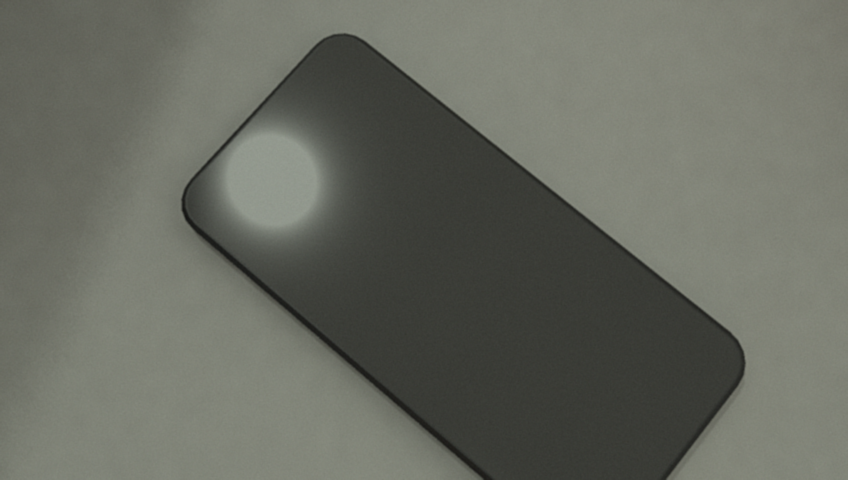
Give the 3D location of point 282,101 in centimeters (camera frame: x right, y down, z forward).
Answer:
(-3.9, -3.8, 25.9)

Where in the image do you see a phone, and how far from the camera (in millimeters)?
(459,278), 249 millimeters

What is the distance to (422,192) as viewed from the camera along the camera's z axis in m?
0.254

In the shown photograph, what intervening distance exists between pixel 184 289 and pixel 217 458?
0.046m

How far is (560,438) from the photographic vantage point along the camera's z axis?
0.240 m

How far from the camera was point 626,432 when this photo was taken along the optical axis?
240 millimetres

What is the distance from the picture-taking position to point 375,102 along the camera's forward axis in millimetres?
259

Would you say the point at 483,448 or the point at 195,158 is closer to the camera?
the point at 483,448

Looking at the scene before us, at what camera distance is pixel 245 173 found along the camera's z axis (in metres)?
0.255

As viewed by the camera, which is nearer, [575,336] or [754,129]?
[575,336]

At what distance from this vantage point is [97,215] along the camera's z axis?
0.856 ft

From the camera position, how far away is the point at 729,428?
0.249m

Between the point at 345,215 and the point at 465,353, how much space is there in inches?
1.91

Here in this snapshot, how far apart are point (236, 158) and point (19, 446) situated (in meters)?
0.094

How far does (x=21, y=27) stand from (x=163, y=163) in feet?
0.195

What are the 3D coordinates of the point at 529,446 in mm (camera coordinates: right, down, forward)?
(27, 52, 240)

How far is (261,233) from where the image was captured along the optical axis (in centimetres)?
25.1
